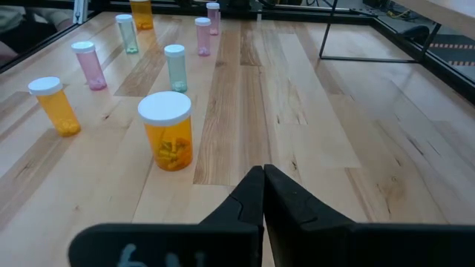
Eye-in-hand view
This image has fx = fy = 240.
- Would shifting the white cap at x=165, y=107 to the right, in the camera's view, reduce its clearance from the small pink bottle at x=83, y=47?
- No
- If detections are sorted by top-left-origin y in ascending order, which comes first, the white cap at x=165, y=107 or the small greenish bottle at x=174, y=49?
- The small greenish bottle
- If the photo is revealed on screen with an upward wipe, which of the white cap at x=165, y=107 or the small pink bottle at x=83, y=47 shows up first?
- The white cap
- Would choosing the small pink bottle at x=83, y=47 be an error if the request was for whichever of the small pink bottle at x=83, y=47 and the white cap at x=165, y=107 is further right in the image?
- Yes
